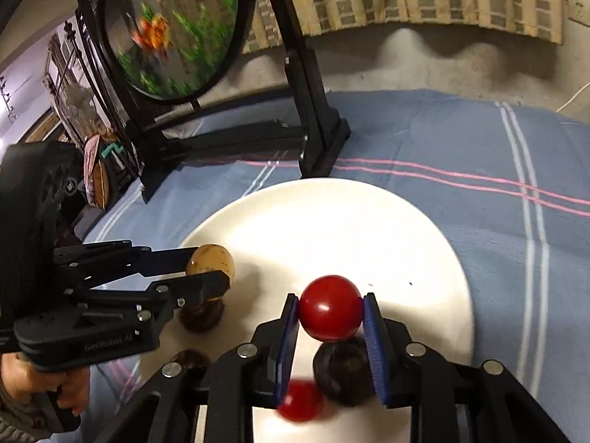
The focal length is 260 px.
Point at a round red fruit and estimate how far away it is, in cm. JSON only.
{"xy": [331, 308], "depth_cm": 10.9}
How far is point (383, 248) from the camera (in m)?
0.198
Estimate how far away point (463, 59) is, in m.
0.605
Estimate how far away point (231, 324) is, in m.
0.194
